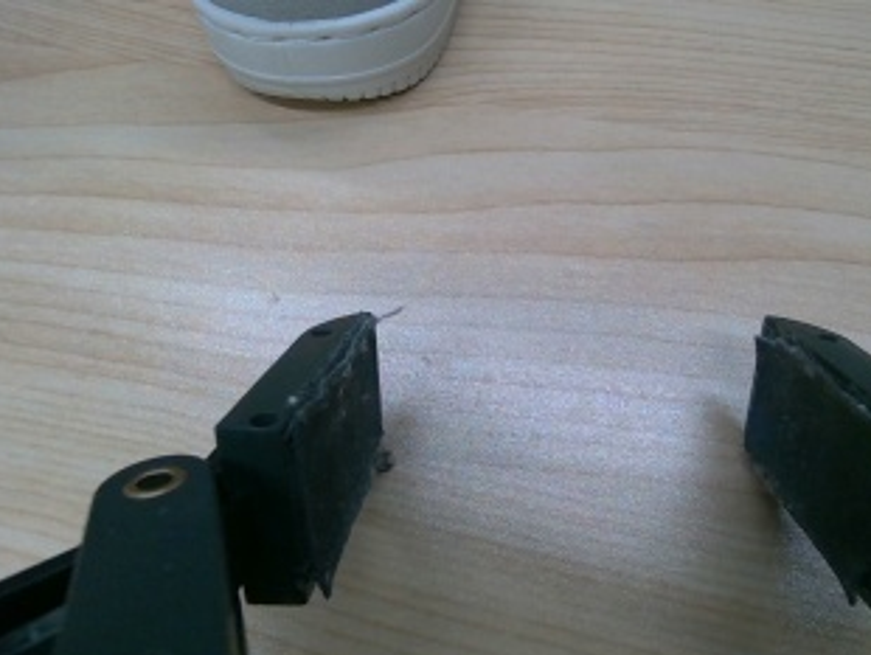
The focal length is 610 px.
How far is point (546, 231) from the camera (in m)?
0.127
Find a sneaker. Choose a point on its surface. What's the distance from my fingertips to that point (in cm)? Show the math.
Where the fingertips would meet: pixel (564, 372), depth ~ 11.2 cm
Sneaker: pixel (332, 49), depth ~ 12.8 cm
Ahead = object depth - fingertip depth = 12.8 - 11.2 = 1.6 cm
Right of the fingertips ~ -4.7 cm
Down from the fingertips ~ -6.7 cm
Total distance = sqrt(ahead**2 + right**2 + down**2) = sqrt(1.6**2 + (-4.7)**2 + (-6.7)**2) = 8.3 cm
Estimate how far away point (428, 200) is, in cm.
13.1
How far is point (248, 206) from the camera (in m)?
0.130
